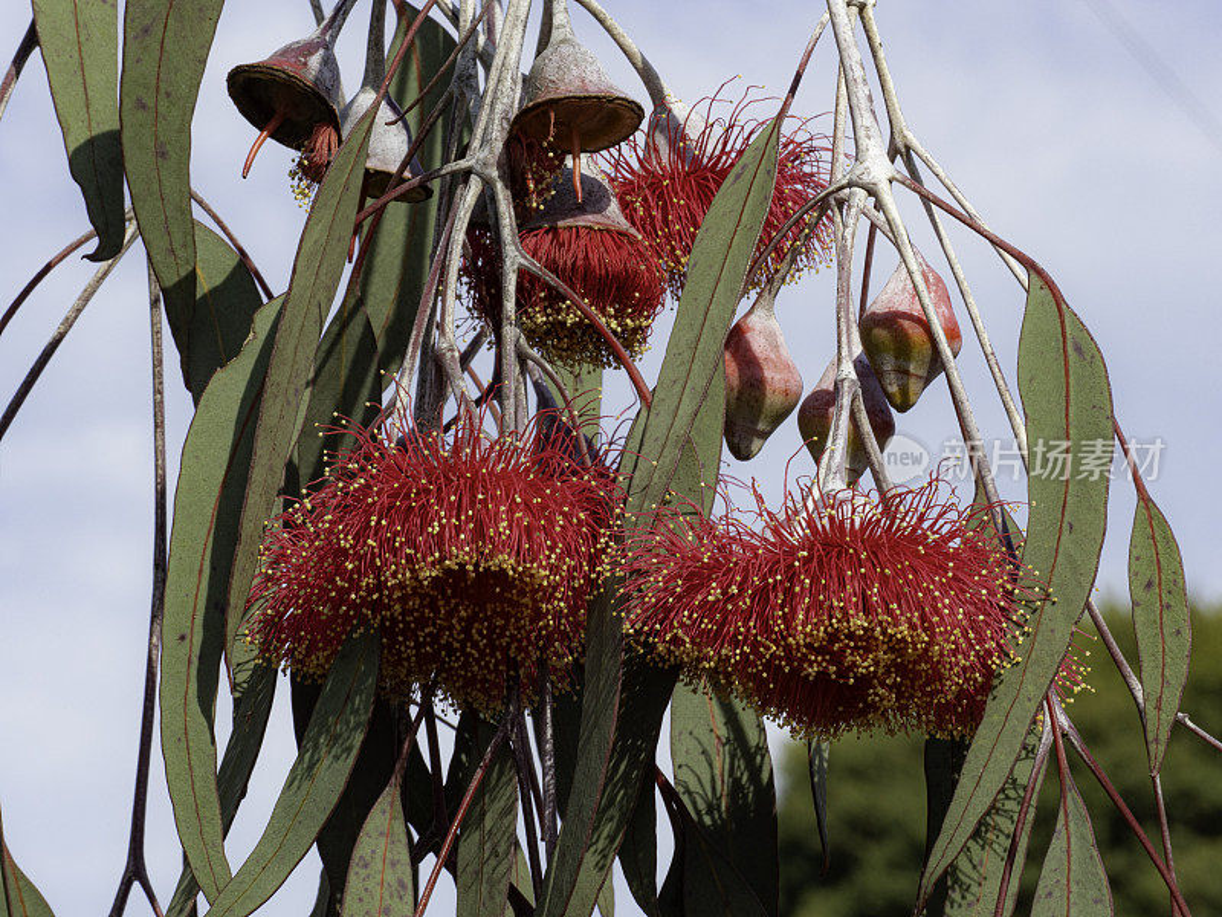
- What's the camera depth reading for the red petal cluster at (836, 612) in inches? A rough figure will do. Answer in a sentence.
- I'd estimate 11 inches.
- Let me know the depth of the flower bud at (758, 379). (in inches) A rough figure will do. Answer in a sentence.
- The flower bud at (758, 379) sits about 14 inches away.
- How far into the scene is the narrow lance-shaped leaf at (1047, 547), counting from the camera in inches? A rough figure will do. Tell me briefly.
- Looks like 11 inches.
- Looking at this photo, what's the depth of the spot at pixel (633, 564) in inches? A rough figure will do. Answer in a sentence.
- It's roughly 11 inches from the lens.
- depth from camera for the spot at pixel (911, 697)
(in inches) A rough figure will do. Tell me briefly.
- 11 inches or so.
